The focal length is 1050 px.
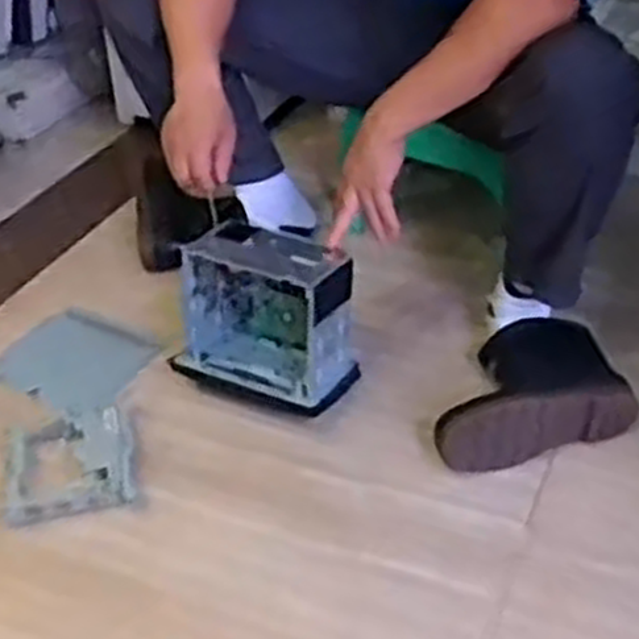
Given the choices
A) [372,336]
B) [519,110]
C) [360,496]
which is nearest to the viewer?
[519,110]

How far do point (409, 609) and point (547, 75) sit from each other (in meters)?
0.538

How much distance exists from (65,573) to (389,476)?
342mm

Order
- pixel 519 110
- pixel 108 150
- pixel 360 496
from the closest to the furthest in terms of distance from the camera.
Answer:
pixel 519 110
pixel 360 496
pixel 108 150

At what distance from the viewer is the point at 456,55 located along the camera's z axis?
1.097 metres

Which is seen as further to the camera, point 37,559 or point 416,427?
point 416,427

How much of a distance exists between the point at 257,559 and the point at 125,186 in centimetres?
74.1

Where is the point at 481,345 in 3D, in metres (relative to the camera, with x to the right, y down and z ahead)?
(0.205, 0.032, 1.324)

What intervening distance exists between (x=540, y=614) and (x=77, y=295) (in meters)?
0.739

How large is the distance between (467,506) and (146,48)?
0.688 metres

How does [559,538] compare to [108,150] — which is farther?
[108,150]

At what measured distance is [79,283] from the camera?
4.787ft

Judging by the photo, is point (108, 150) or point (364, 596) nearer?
point (364, 596)

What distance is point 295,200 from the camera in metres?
1.490

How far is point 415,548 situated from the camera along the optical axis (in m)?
1.120

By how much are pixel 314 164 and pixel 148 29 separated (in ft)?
1.524

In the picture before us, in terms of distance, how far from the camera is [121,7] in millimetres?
1341

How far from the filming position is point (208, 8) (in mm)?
1230

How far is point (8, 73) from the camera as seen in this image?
5.972 feet

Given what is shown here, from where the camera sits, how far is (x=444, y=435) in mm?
1161

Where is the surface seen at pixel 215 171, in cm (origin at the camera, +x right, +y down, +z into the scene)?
(-11.7, -16.9, 120.4)

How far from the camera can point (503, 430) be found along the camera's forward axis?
114.5 cm

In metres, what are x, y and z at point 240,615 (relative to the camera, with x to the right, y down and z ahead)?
(-0.071, 0.278, 1.070)
